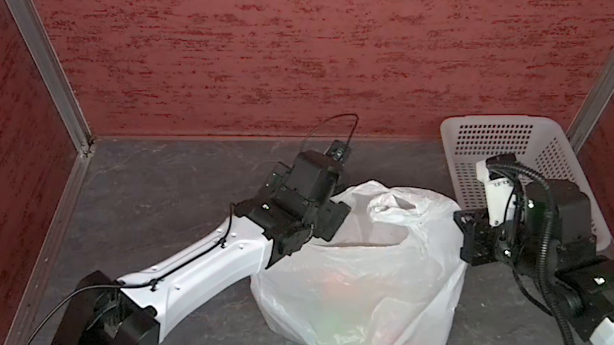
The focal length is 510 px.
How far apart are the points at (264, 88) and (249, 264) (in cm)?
64.8
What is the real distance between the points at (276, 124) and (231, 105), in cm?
12.1
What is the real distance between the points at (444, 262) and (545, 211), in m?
0.286
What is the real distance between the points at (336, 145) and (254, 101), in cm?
46.8
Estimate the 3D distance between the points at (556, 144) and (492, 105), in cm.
16.7
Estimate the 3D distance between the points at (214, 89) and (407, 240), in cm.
58.3
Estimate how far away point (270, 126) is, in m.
1.247
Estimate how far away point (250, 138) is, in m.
1.277
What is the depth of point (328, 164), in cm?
67.7
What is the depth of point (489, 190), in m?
0.678
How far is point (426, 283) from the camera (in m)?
0.835
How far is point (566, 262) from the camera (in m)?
0.570
